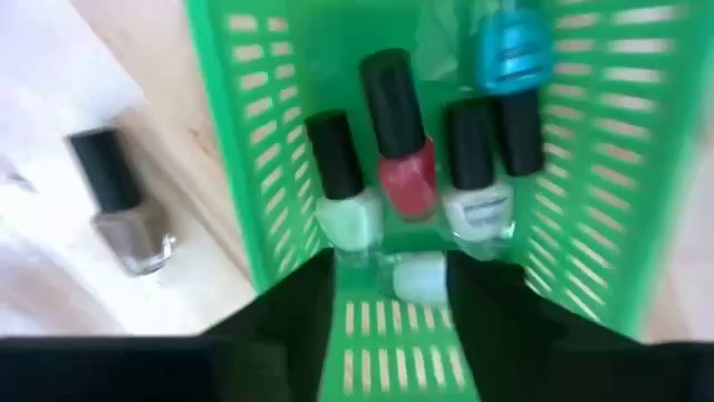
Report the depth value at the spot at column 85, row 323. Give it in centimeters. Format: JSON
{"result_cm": 18.7}
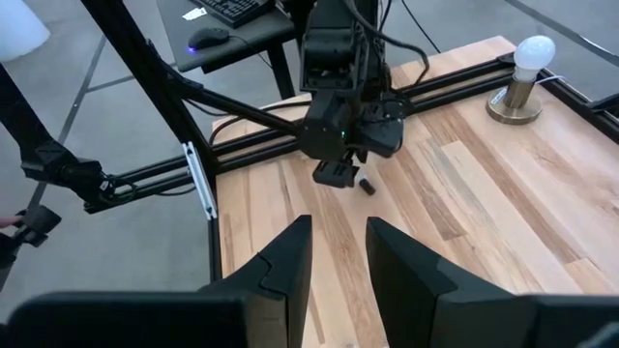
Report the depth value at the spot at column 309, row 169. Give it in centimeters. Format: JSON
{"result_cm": 64.4}
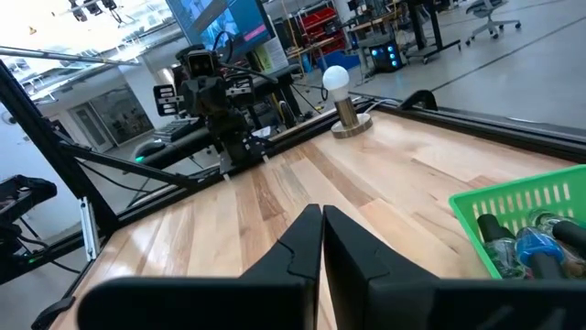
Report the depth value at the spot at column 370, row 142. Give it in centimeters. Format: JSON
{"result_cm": 60.2}
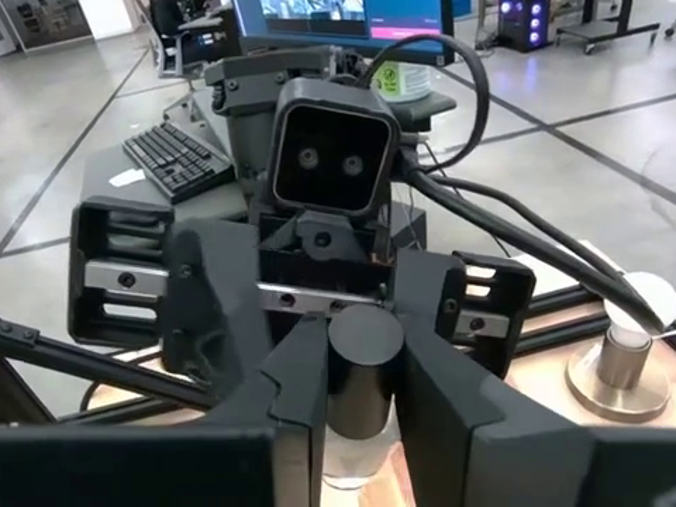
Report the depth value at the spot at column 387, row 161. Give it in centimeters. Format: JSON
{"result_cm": 19.0}
